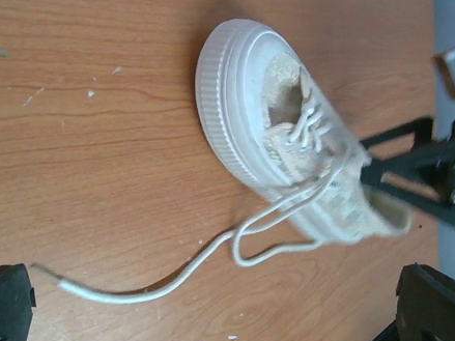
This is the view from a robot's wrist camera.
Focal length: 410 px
What's the actual width across the shoe @ (273, 128)?
A. 0.389 metres
B. 0.798 metres
C. 0.093 metres
D. 0.190 metres
=> C
